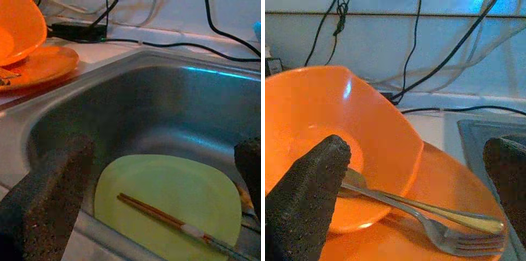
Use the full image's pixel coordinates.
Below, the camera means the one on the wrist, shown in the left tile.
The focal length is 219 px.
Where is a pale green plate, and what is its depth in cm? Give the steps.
Position in the image: (168, 201)
Edges: (95, 190), (240, 224)
Span in the image = √((240 - 95)² + (224 - 190)²) = 149 px
Actual span ≈ 22.5 cm
Distance from the camera = focal length · actual span / span in the image = 219 · 22.5 / 149 = 33.1 cm
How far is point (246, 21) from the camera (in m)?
0.412
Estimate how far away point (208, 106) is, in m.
0.432
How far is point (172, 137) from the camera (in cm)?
46.9
